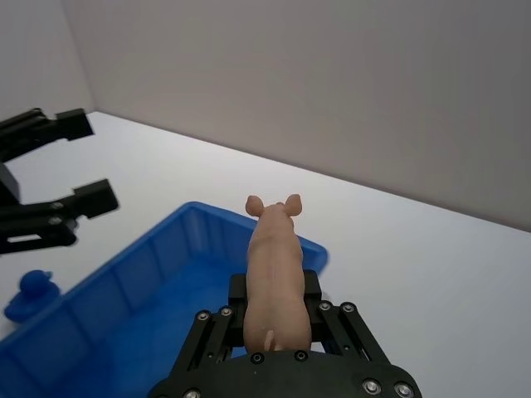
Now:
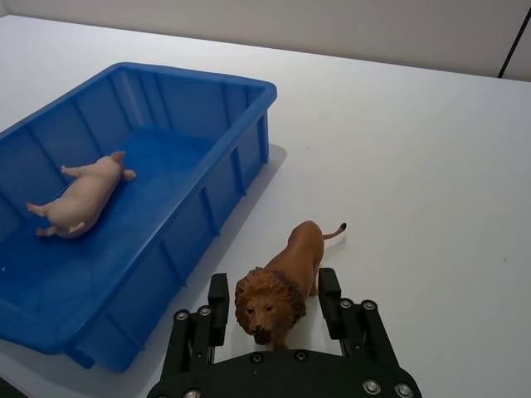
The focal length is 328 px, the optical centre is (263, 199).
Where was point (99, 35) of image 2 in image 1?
[166, 140]
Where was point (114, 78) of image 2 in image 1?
[185, 215]
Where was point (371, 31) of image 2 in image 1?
[413, 172]
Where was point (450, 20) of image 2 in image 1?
[490, 175]
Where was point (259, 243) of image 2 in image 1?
out of view
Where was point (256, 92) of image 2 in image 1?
[311, 252]
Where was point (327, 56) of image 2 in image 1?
[370, 187]
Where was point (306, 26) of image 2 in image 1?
[352, 158]
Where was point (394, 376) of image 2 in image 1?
on the gripper
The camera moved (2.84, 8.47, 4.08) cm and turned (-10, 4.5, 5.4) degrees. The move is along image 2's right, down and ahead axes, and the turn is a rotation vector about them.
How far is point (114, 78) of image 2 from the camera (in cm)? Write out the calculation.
Match in image 1: (185, 215)
Lens distortion: small
With the camera's turn undone = (185, 215) rotated by (10, -4.5, -5.4) degrees = (156, 166)
Parallax in y = 166 − 78 = 88 px
Pixels from centre = 166 − 199 = -33 px
Depth = (focal length × move down − pixels from centre × move ahead) / parallax = (328 × 8.47 − (-33) × 4.08) / 88 = (2778.16 − (-134.64)) / 88 = 2912.8 / 88 = 33.1 cm
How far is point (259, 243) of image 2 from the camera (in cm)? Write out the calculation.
Match in image 1: out of view, so can't triangulate
Estimated depth ≈ 25.3 cm
